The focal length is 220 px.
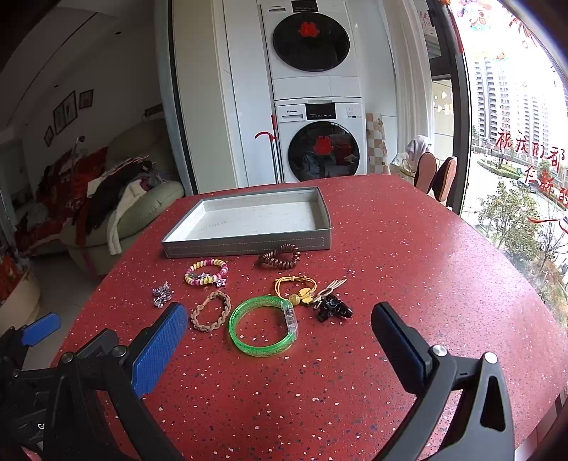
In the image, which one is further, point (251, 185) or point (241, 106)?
point (251, 185)

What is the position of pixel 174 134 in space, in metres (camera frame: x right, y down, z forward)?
(-0.626, -0.656, 1.093)

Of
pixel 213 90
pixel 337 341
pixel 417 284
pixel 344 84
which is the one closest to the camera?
pixel 337 341

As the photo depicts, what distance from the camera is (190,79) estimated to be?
2.959 feet

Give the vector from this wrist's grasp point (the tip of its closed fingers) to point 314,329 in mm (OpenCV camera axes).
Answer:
(37, 55, 87)

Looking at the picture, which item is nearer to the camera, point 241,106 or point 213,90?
point 213,90

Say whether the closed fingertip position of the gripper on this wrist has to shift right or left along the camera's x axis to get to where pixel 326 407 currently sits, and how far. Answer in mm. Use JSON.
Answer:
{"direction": "right", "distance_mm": 39}

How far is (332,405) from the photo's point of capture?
14.1 centimetres

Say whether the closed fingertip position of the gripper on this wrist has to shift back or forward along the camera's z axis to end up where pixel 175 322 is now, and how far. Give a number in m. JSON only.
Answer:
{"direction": "back", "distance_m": 0.034}

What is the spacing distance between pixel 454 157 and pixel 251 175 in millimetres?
1358

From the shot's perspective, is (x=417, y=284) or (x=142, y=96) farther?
(x=142, y=96)

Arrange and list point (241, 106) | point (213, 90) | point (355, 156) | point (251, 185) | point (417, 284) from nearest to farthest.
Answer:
point (417, 284) < point (213, 90) < point (241, 106) < point (355, 156) < point (251, 185)

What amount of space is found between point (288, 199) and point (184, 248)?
269 mm

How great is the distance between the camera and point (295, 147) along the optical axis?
4.484 ft

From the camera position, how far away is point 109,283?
1.063 feet

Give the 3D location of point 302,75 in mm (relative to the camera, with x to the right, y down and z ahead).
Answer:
(155, -1079, 1099)

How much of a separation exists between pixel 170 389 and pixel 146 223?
3.468ft

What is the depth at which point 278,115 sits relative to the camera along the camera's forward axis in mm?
1259

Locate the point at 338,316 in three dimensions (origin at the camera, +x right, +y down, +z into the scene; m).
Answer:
(0.067, 0.082, 0.226)

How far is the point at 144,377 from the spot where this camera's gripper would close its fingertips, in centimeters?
8.8

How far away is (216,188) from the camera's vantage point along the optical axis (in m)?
1.274

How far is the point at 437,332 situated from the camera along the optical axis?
17.5 cm

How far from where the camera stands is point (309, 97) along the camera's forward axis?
3.864 ft

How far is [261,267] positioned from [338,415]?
22.7cm

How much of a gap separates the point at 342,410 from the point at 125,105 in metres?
2.805

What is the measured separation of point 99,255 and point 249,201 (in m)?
1.179

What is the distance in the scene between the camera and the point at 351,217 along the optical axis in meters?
0.423
